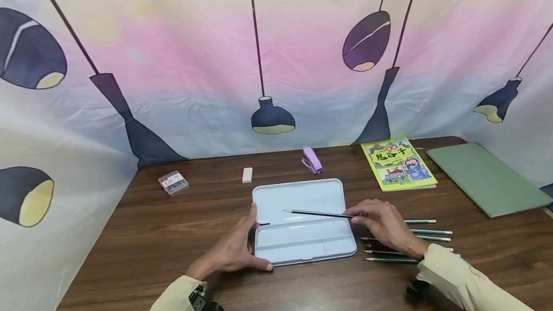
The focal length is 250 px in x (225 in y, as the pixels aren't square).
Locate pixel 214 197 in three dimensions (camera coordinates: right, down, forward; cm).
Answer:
(-15.0, 11.3, 64.6)

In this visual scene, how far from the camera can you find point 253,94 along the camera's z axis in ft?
1.839

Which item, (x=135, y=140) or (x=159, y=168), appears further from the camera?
(x=159, y=168)

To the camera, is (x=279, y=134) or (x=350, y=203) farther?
(x=279, y=134)

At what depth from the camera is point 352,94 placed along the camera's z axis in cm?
56.4

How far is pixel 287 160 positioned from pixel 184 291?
42.9cm

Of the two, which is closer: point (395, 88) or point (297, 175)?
point (395, 88)

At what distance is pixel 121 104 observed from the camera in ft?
1.890

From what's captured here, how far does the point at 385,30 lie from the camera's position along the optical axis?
1.494 ft

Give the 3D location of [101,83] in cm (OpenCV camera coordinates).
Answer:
(-34.4, -15.9, 52.9)

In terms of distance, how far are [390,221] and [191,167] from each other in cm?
55.1

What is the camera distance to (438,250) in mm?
368

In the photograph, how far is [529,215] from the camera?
0.514 meters

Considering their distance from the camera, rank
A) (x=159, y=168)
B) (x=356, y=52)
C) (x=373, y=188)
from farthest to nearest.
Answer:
1. (x=159, y=168)
2. (x=373, y=188)
3. (x=356, y=52)

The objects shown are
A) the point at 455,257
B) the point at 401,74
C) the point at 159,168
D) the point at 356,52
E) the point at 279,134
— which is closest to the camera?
the point at 455,257

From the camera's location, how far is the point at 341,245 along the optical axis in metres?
0.506

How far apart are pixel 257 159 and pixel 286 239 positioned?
294 millimetres

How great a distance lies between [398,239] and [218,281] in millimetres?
337

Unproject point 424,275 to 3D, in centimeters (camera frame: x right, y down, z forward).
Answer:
(22.4, 20.1, 36.8)

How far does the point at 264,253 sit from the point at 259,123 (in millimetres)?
333

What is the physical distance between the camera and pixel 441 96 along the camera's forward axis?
594 millimetres

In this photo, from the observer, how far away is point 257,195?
22.05 inches

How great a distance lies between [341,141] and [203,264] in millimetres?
500
